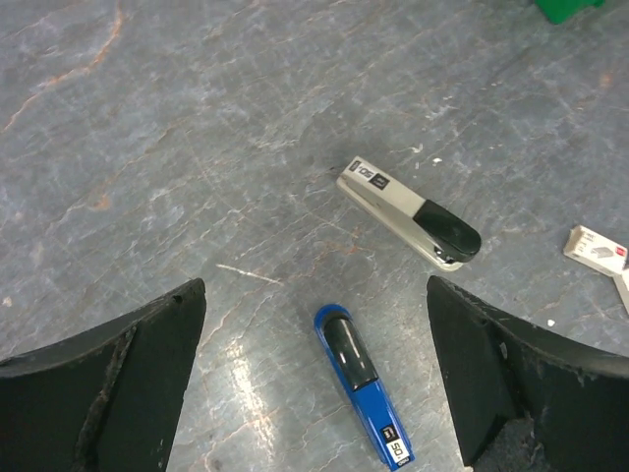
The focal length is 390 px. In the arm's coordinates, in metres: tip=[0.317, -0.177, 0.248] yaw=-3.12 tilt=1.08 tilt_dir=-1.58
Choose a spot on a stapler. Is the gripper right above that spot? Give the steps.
Stapler: pixel (425, 225)
Spot straight below the gripper: (307, 307)
Error right in the image: about 0.105 m
Error up in the image: about 0.070 m
Image right, in the arm's axes = (cos(yaw), sin(yaw)) = (cos(-3.12), sin(-3.12)) = (-1.000, -0.022)
Image up, in the arm's axes = (-sin(yaw), cos(yaw)) = (0.022, -1.000)
Move = error right * image right + error up * image up = 0.105 * (-1.000, -0.022) + 0.070 * (0.022, -1.000) = (-0.103, -0.072) m
Goal = tip + move = (0.317, -0.177) + (-0.103, -0.072) = (0.214, -0.249) m
Length of the move = sqrt((-0.103)^2 + (-0.072)^2) = 0.126 m
Lined up (within 0.02 m)? 0.126 >= 0.02, so no
